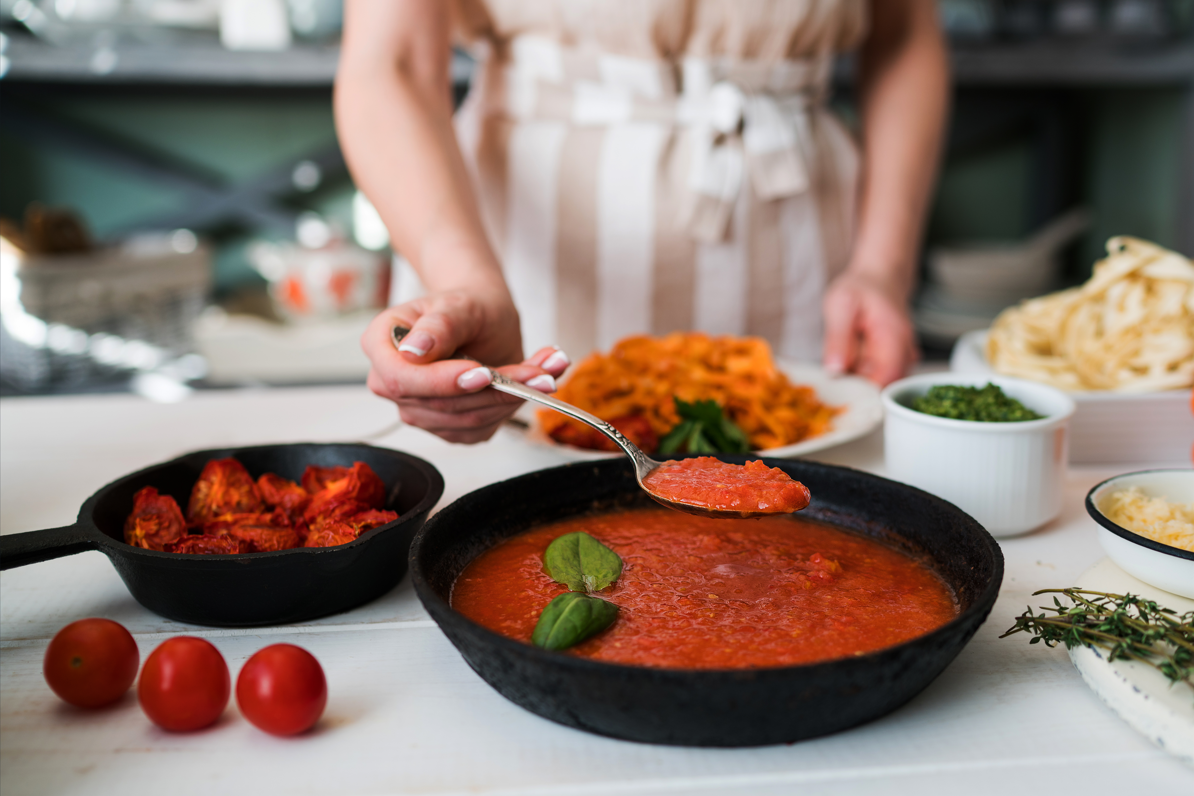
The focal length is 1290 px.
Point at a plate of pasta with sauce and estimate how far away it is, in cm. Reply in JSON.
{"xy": [706, 400], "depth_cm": 79.6}
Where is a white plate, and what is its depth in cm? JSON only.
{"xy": [799, 374], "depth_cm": 91.8}
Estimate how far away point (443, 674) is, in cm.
57.1
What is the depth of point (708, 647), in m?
0.546
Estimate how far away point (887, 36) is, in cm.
113.3
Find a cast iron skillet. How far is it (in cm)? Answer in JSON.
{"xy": [707, 689], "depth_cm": 49.4}
